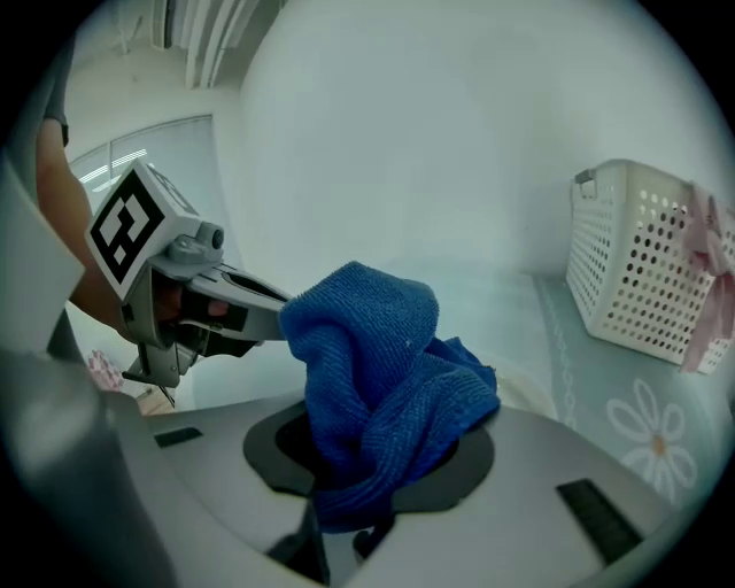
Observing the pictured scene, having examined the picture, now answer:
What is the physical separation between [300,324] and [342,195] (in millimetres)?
682

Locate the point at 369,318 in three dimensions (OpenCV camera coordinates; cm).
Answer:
(0.0, 1.0, 7.0)

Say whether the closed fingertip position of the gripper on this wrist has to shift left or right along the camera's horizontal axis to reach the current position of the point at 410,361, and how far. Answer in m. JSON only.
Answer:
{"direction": "right", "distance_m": 0.024}

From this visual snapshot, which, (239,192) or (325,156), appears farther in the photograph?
(239,192)

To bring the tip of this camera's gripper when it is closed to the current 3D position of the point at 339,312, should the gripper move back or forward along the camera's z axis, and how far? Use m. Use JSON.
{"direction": "back", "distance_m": 0.037}

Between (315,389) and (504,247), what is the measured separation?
0.47 m

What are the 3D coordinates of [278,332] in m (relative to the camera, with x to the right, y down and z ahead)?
(-0.072, 0.031, 0.126)

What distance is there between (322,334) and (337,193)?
28.15 inches

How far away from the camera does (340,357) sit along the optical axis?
0.210 feet

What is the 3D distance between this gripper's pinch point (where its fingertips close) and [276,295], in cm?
10.9

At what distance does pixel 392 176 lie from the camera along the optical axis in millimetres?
478

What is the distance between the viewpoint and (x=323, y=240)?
2.647ft

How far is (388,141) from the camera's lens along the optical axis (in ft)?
1.40

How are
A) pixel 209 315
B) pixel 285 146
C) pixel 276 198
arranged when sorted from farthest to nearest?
pixel 276 198 → pixel 285 146 → pixel 209 315

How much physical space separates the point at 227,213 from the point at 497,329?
2.13 m

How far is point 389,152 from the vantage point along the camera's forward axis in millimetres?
443

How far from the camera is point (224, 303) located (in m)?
0.10

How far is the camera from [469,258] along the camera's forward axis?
42.6 cm

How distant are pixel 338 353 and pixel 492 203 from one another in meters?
0.46

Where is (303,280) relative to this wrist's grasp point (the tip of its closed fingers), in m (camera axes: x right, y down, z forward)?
(-0.357, -0.122, 0.819)

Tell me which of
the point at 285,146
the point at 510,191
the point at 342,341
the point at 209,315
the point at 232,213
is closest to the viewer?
the point at 342,341

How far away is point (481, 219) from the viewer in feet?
1.19

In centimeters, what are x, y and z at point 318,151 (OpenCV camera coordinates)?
(-21.7, -60.9, 60.5)

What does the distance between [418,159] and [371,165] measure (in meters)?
0.17

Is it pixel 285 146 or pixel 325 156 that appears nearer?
pixel 325 156

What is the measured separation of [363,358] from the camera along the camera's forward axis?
6.8 centimetres
